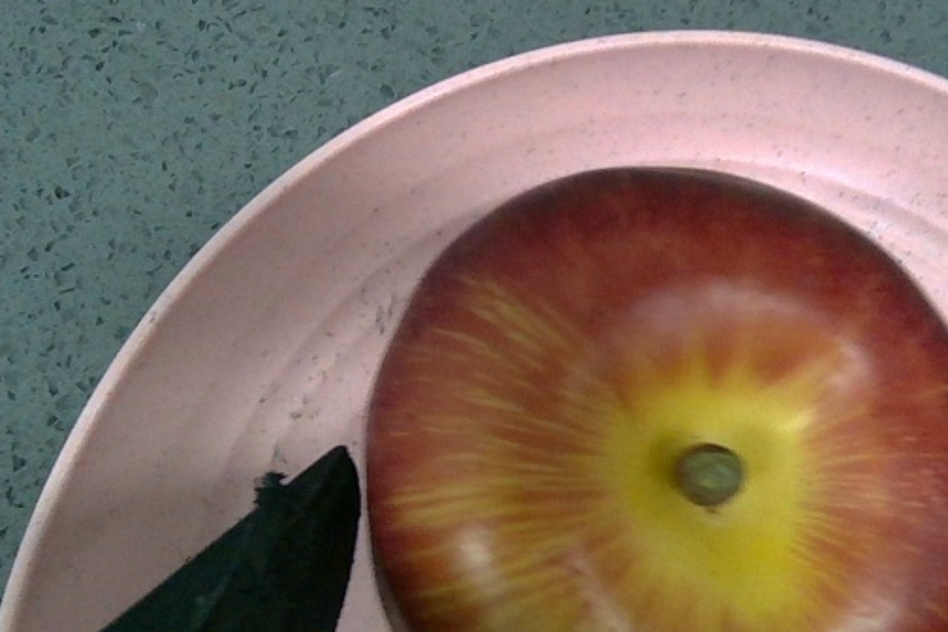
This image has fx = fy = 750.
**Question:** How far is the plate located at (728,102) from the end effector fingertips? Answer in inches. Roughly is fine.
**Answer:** 3 inches

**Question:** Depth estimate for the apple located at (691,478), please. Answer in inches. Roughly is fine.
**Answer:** 3 inches

